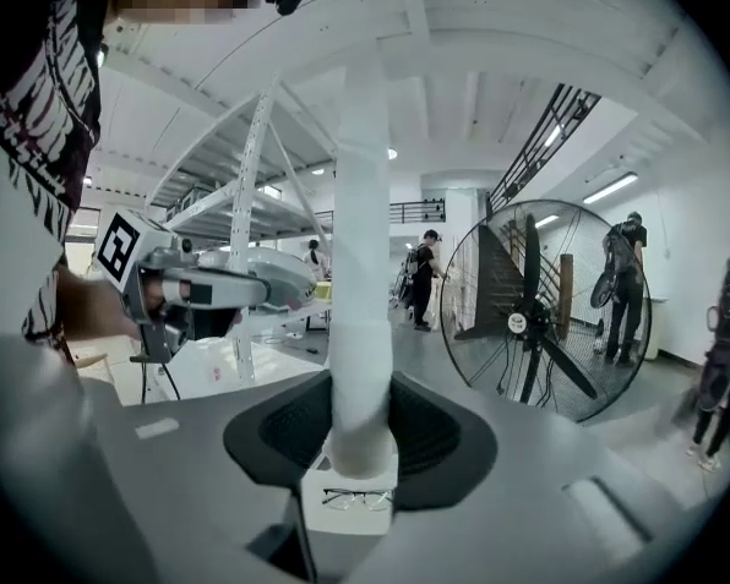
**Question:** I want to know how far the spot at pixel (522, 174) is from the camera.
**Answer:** 276.3 cm

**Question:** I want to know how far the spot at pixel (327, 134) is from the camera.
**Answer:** 75.4 cm

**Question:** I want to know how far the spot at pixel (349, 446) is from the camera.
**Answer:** 9.1 cm

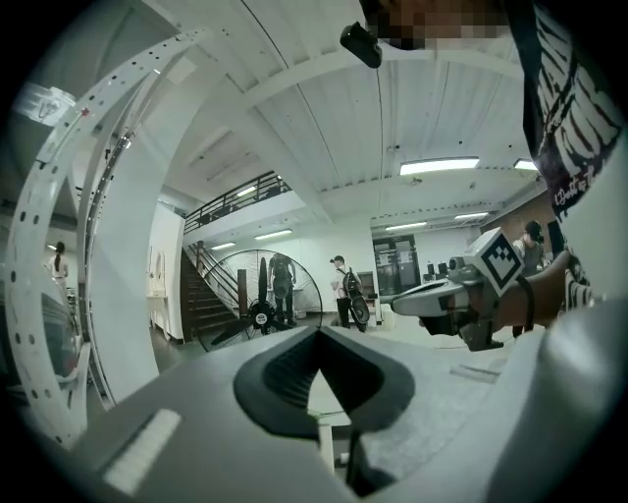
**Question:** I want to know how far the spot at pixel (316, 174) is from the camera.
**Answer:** 218.0 cm

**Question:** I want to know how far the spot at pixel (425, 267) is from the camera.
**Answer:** 448.3 cm

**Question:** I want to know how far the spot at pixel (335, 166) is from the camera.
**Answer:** 202.6 cm

